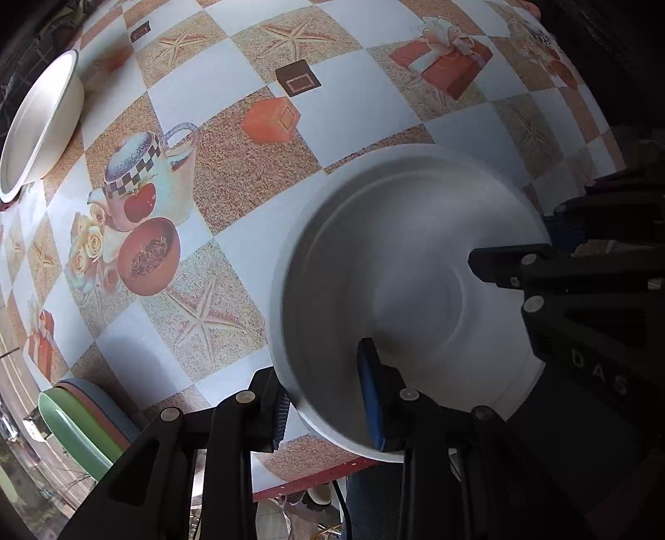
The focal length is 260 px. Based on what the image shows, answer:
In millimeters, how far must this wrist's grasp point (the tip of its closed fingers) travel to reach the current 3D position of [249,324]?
43

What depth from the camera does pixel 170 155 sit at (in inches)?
4.61

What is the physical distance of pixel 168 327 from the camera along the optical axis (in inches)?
5.05

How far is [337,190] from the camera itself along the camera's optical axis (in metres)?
0.090

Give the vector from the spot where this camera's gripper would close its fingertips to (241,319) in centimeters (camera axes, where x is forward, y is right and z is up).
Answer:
(0.0, -4.6, 1.5)

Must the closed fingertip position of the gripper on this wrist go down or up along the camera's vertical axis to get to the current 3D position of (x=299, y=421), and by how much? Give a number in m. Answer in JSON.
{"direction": "down", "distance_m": 0.049}

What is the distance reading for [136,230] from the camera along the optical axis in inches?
4.77

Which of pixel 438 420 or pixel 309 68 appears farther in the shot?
pixel 309 68

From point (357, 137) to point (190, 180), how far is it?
95mm

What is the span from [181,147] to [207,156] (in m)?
0.020

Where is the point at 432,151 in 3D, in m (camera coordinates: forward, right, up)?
(0.089, 0.043, 0.053)

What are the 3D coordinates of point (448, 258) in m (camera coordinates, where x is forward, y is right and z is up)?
(0.121, 0.062, 0.012)

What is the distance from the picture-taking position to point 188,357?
0.132 m

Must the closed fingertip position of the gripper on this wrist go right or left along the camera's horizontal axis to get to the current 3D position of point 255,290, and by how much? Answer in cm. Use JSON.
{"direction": "left", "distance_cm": 3.7}

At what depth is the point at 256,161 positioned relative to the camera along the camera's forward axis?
12.1cm

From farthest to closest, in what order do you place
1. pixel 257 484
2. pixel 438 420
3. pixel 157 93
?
pixel 257 484, pixel 157 93, pixel 438 420

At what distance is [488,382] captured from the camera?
0.114 meters

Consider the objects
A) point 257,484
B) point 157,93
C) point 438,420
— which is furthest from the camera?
point 257,484

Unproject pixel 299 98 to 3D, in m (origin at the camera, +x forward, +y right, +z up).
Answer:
(0.117, -0.016, 0.103)

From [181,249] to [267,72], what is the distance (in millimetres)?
116

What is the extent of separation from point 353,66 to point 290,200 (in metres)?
0.097

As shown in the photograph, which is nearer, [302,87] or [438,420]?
[438,420]

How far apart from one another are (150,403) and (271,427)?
13.7 cm

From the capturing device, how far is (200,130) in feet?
0.380

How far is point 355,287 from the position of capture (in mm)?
121

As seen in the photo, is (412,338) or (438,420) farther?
(412,338)

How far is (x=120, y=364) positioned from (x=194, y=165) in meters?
0.145
